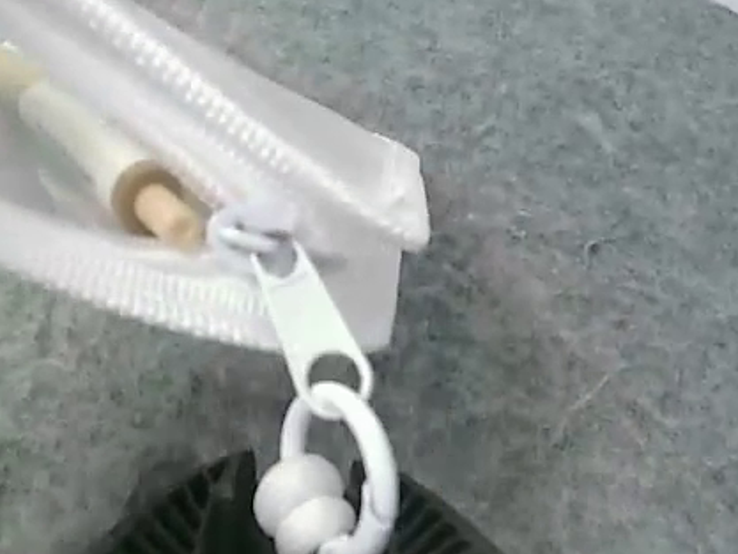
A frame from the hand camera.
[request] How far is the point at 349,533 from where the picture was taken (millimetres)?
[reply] 115 millimeters
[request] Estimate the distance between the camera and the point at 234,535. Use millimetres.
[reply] 114 millimeters
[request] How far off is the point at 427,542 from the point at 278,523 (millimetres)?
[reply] 23 millimeters
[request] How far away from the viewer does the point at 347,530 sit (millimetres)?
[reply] 115 millimeters
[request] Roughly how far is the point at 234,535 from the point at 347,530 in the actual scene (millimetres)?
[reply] 17 millimeters
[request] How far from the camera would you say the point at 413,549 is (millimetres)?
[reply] 105 millimeters
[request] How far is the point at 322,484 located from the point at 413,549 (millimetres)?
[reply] 18 millimeters
